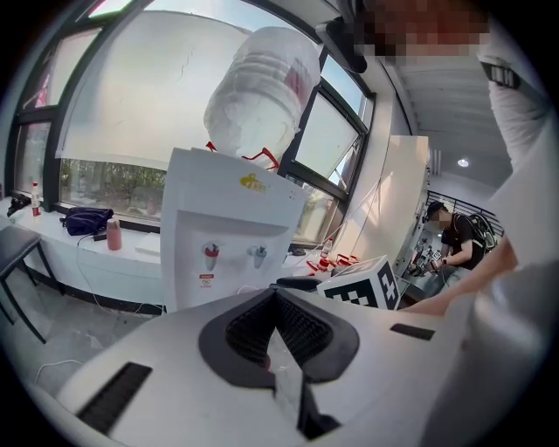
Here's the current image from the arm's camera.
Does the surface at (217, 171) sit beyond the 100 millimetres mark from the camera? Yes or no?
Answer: yes
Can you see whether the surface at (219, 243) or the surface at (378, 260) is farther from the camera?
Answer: the surface at (219, 243)
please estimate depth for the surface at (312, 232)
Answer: 1519 millimetres
